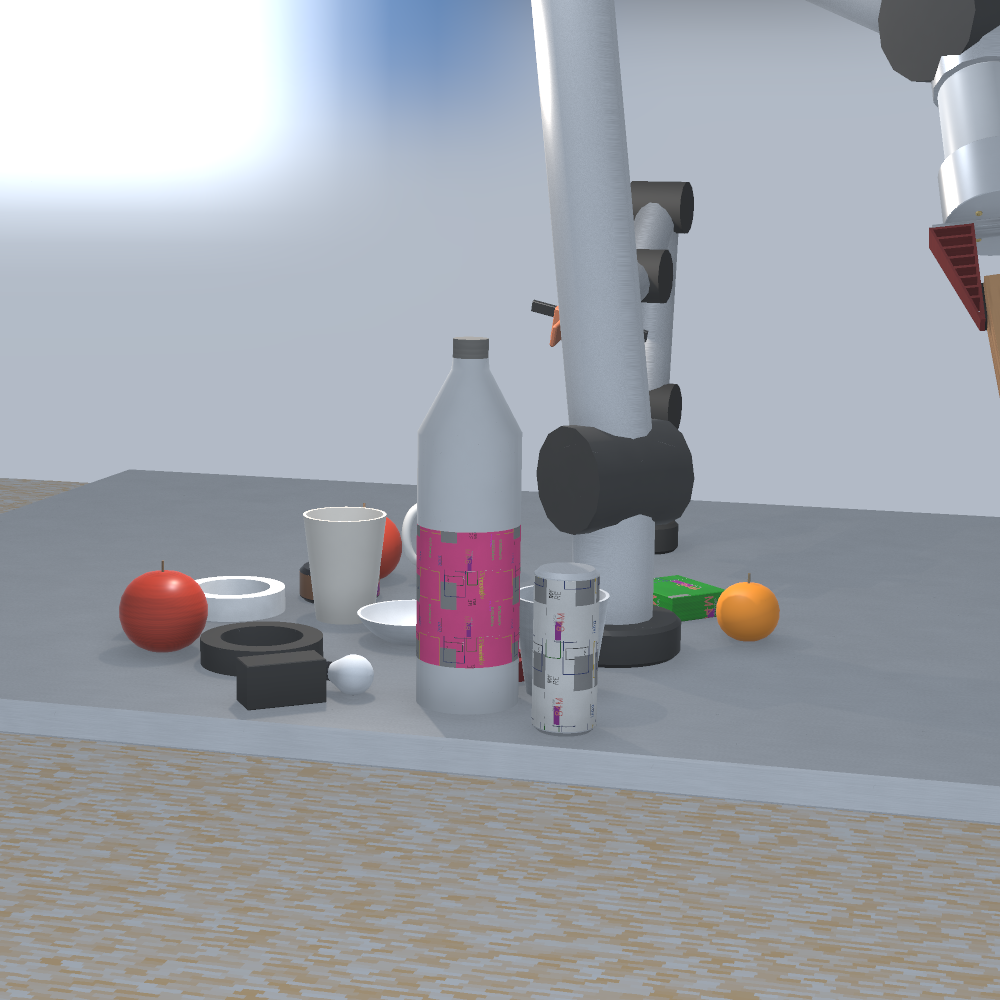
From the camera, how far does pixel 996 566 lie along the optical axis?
2180mm

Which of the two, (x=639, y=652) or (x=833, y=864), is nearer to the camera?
(x=639, y=652)

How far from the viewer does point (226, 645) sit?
1676mm

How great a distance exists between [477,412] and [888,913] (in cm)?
170.1

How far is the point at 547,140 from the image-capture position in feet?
5.647

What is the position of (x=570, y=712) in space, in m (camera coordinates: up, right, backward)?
(-0.170, 0.057, -1.491)

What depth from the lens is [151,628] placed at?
1.705 m

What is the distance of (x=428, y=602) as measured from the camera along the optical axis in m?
1.554

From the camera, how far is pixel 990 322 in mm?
1321

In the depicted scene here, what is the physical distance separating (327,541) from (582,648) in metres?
0.430

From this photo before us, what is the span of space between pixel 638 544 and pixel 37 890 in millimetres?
1634

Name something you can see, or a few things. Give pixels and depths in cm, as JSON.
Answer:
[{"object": "cup", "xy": [344, 560], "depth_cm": 183.9}, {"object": "bottle", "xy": [468, 542], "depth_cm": 153.0}]

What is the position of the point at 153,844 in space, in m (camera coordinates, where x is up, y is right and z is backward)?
(-0.590, -0.593, -3.184)

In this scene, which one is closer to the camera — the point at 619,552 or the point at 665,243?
the point at 619,552

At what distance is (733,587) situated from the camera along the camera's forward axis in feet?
5.921

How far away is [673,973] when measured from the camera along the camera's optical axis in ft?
8.850

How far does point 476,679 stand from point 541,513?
3.086 ft

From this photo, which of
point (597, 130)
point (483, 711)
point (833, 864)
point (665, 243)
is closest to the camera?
point (483, 711)
